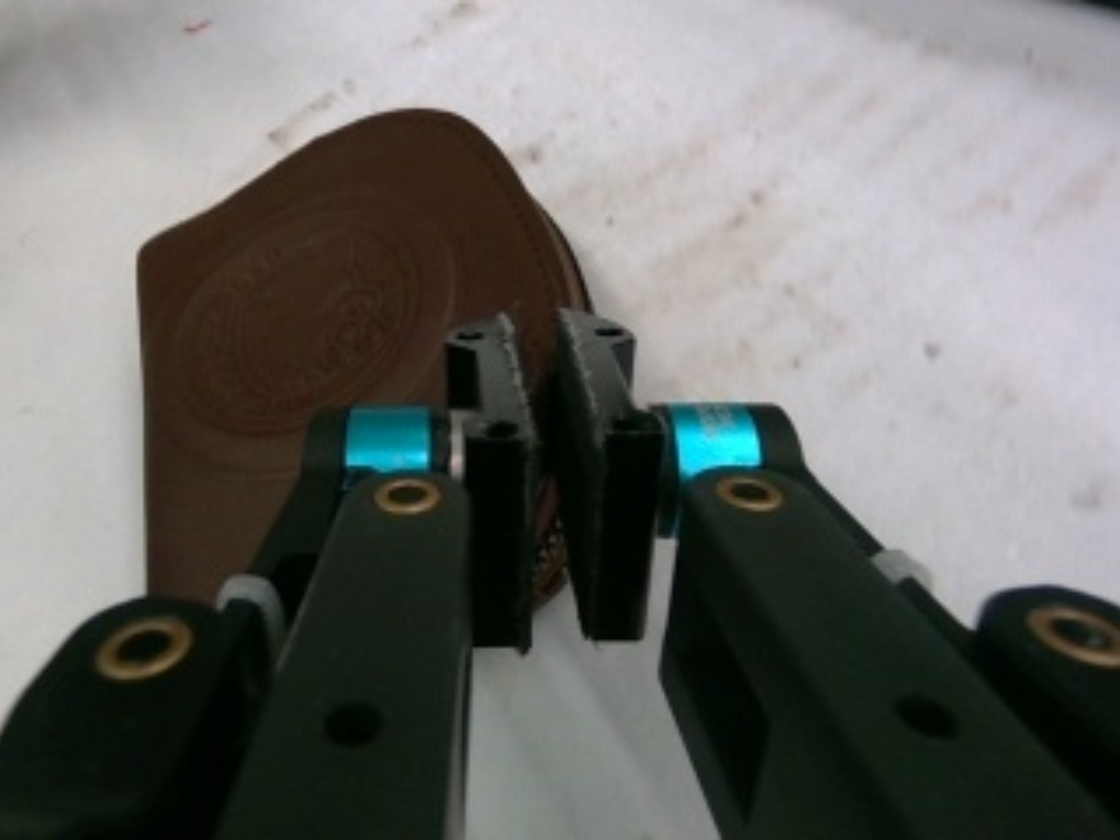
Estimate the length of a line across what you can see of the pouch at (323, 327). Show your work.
Real size ≈ 9.0 cm
Endpoints: (145, 441), (529, 197)
Size in pixels = sqrt((529 - 145)^2 + (441 - 197)^2) = 455 px
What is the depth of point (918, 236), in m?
0.142
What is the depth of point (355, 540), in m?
0.067
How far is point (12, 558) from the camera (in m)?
0.167
